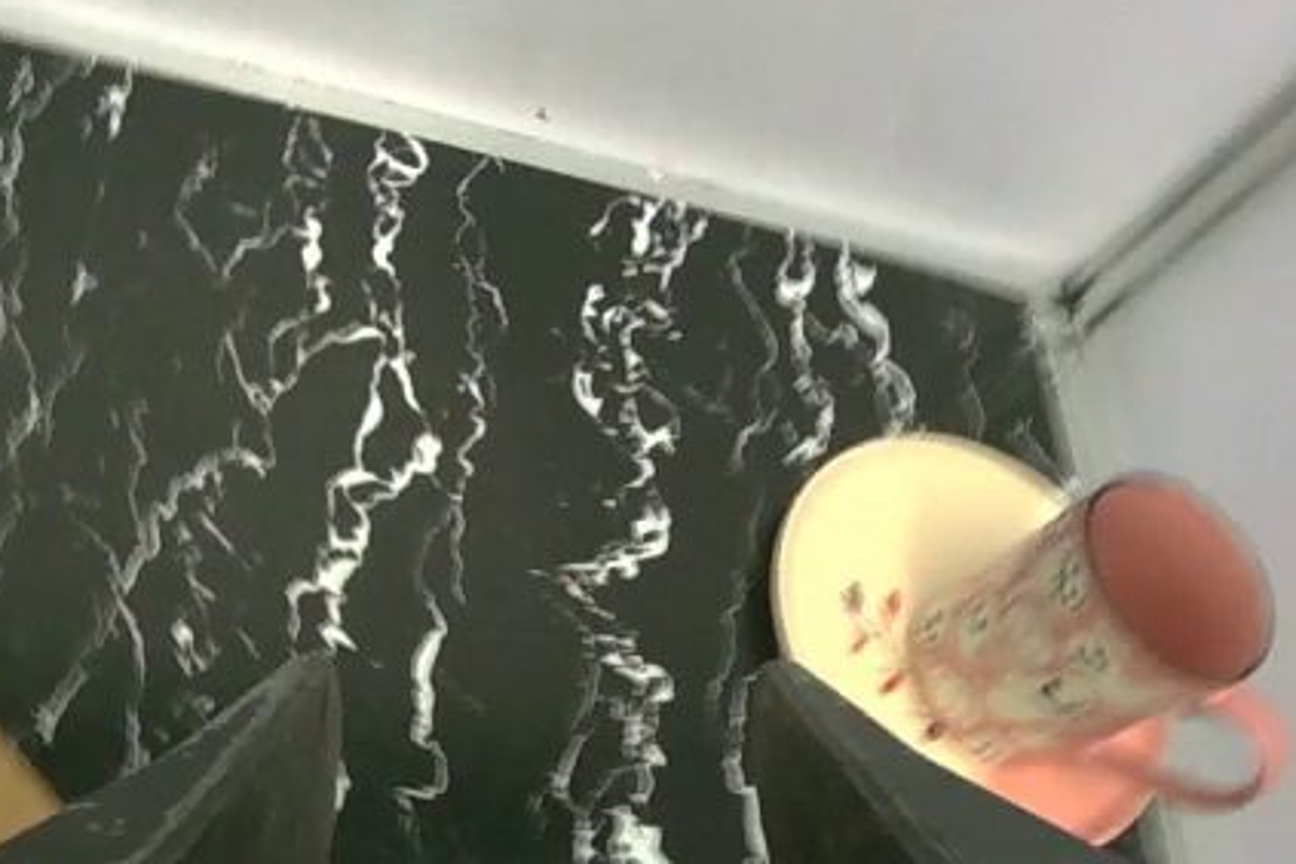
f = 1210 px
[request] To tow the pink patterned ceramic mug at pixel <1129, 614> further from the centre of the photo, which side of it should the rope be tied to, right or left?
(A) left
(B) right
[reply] (B)
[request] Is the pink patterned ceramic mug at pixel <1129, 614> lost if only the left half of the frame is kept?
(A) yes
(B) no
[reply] (A)
